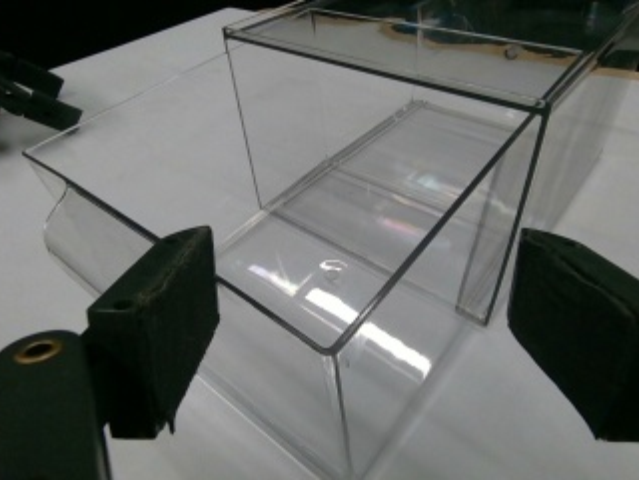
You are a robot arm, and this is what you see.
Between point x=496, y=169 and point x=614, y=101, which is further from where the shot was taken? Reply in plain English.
Comparing point x=496, y=169 and point x=614, y=101, the more distant object is point x=614, y=101.

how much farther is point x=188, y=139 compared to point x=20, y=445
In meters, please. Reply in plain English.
Behind point x=20, y=445, at a greater camera distance, sits point x=188, y=139, by 0.179 meters.

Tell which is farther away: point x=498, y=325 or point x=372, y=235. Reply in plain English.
As for point x=498, y=325 and point x=372, y=235, the farther away is point x=372, y=235.

